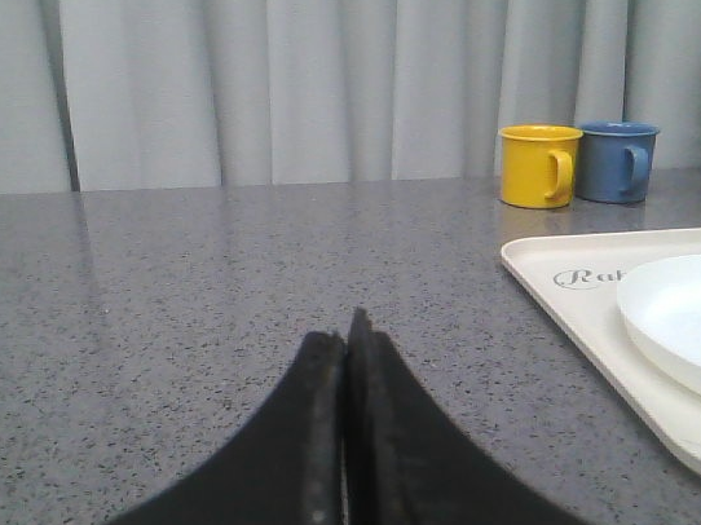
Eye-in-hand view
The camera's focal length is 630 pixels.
> what is distance of the surface at (612, 52) to the camera
Answer in millimetres.
Approx. 689 mm.
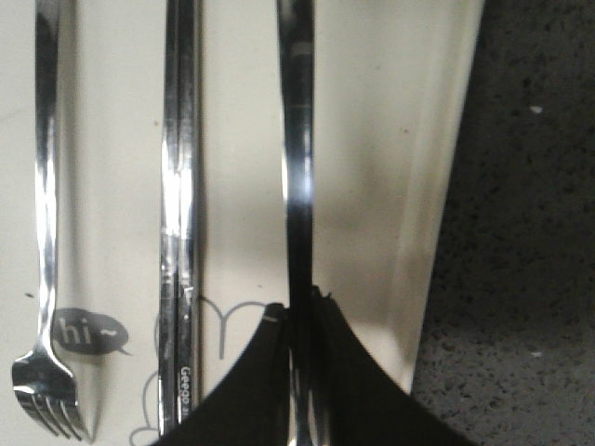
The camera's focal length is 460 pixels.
> what is distance of the surface at (202, 75) to the camera
Answer in millimetres.
Approx. 135 mm.
